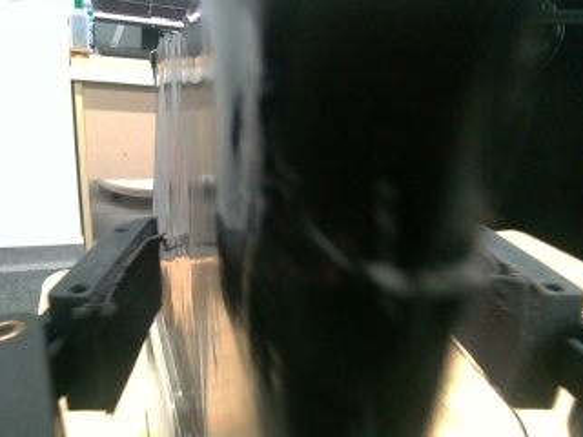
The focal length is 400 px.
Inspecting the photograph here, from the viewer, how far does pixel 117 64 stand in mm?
1280

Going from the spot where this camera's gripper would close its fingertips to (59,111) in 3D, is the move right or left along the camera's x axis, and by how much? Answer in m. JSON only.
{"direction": "left", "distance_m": 0.757}

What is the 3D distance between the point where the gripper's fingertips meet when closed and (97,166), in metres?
1.43

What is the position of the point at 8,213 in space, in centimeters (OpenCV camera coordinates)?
(-98.5, -1.6, 127.1)

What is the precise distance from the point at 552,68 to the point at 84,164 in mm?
1604

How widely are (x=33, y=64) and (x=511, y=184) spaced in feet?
5.48

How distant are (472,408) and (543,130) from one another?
4.438 feet

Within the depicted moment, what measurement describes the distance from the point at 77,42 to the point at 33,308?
86.4 cm

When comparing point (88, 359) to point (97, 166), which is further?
point (97, 166)

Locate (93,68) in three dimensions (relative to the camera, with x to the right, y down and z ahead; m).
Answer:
(-0.632, -0.481, 1.197)

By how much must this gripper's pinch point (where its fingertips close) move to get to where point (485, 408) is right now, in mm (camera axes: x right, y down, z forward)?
(167, 158, 244)

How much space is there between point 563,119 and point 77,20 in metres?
1.60

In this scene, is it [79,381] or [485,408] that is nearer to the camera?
[79,381]

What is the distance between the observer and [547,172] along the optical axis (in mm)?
1419

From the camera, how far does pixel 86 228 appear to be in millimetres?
1395

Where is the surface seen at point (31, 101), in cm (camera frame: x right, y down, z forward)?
(-82.3, -37.3, 116.5)

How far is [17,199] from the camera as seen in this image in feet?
4.15

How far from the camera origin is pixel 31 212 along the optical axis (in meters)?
1.30

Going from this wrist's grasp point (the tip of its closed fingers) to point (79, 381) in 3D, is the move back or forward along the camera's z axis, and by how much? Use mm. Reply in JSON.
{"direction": "back", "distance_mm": 42}

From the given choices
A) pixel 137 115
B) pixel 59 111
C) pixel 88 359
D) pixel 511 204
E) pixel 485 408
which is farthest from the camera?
pixel 511 204

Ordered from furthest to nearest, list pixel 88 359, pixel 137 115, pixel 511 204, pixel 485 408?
pixel 511 204 → pixel 137 115 → pixel 485 408 → pixel 88 359

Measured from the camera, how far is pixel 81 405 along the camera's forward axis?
0.07 meters

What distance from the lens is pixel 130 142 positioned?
1.36 m

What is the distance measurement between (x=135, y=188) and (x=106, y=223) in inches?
9.28

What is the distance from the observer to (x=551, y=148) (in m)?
1.41

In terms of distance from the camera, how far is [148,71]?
50.82 inches

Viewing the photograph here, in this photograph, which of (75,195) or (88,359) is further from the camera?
(75,195)
